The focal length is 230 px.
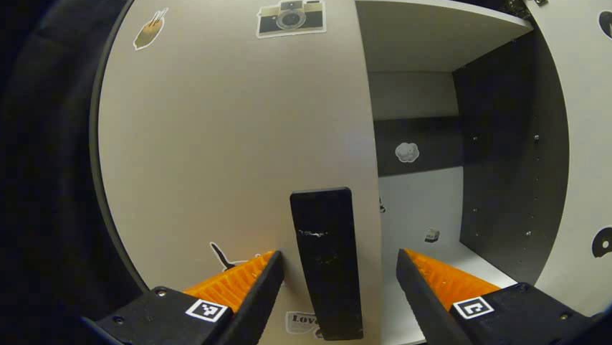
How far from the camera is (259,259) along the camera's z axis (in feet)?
0.466

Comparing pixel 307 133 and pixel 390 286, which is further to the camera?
pixel 390 286

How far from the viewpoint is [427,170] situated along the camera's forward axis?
35.9cm

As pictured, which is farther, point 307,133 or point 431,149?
point 431,149

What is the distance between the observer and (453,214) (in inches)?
14.56

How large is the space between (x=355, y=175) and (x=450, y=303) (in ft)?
0.345

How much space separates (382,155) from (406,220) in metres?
0.145

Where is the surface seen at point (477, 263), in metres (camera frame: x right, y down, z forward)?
(0.302, 0.203, 0.302)

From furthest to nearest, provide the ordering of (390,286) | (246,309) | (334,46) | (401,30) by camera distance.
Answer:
(390,286), (401,30), (334,46), (246,309)

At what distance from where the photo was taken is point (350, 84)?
5.46 inches

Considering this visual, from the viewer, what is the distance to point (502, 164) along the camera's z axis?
0.247m

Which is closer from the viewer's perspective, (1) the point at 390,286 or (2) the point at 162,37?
(2) the point at 162,37

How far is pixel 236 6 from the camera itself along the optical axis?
0.137 meters

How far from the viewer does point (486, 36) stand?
0.161 metres

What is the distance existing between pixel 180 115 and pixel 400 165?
0.334m

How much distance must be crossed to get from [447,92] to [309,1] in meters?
0.323

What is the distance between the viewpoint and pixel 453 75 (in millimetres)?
317

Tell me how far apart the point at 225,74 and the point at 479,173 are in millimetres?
399

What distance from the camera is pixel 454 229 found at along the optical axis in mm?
375

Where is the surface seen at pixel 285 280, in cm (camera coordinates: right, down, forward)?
(-1.9, 9.9, 16.5)

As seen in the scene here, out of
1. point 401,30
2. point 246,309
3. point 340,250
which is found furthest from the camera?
point 401,30

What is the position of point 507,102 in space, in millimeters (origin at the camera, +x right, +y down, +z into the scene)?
(271, -104, 207)

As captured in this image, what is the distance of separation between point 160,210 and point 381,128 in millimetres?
336
